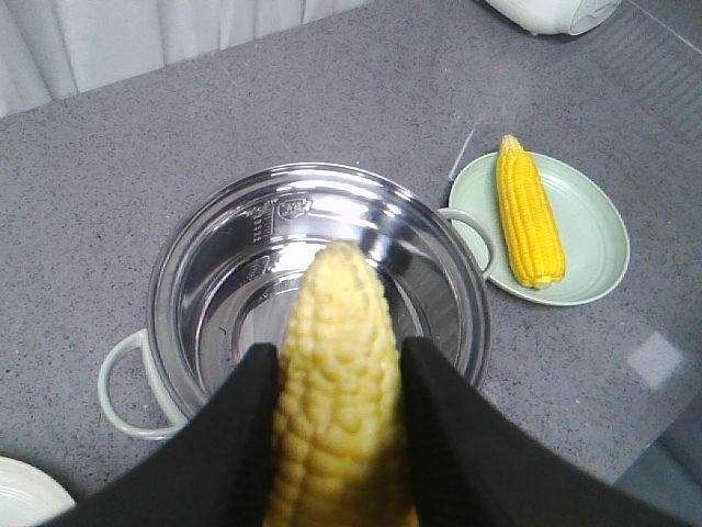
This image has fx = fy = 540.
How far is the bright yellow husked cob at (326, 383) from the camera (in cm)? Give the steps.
Real size ≈ 2.2 cm
Edges: (281, 383), (399, 383)
Size in pixels = 399 - 281 = 118 px
Depth = focal length * real size / size in pixels = 540 * 2.2 / 118 = 10.1 cm
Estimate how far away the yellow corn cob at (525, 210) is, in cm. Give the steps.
Real size ≈ 4.9 cm
Edges: (501, 216), (549, 206)
Size in pixels = sqrt((549 - 501)^2 + (216 - 206)^2) = 49 px
Depth = focal length * real size / size in pixels = 540 * 4.9 / 49 = 54.0 cm
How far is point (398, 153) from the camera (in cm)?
64.9
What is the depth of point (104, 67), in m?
0.616
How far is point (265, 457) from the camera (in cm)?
7.4
